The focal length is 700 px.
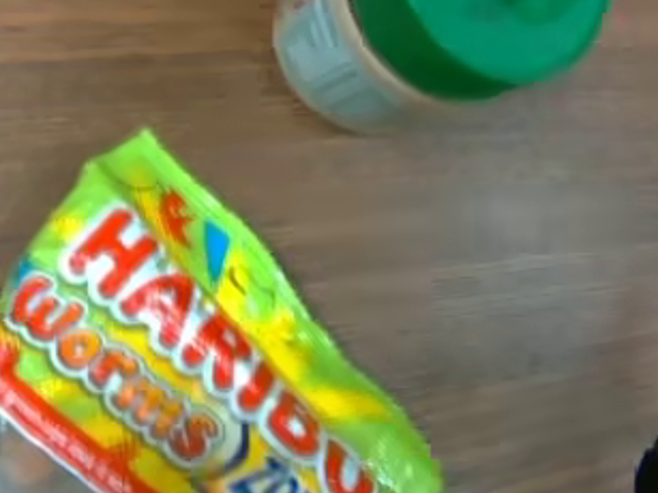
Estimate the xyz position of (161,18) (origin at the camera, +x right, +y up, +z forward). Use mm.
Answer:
(-54, 74, 220)

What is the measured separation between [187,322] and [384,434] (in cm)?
7.4

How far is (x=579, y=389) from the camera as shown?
285mm

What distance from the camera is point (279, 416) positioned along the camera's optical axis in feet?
0.67

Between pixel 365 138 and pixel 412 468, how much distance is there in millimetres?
112

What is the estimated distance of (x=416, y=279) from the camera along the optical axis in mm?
255

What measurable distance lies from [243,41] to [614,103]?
0.524 ft

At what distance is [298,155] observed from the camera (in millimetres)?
238

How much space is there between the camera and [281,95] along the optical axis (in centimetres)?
23.5

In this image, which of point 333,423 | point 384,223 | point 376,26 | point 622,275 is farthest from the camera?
point 622,275

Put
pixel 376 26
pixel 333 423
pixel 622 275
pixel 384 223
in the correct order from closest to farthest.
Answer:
pixel 376 26 → pixel 333 423 → pixel 384 223 → pixel 622 275

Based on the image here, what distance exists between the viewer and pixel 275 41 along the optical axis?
22.8cm

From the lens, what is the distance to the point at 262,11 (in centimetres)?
23.3

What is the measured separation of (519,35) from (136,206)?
110 millimetres

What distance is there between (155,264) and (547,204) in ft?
0.53

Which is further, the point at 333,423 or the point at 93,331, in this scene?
the point at 333,423

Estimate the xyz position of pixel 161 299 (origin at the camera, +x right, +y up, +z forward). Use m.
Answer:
(-0.046, -0.014, 0.189)

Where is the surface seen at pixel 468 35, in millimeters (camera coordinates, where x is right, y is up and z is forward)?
(33, 50, 165)

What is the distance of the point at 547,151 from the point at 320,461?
0.499 feet

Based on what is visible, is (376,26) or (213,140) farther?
(213,140)

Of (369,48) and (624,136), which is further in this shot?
(624,136)

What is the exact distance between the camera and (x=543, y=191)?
27.8 cm

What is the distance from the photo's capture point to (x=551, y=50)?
0.573 feet
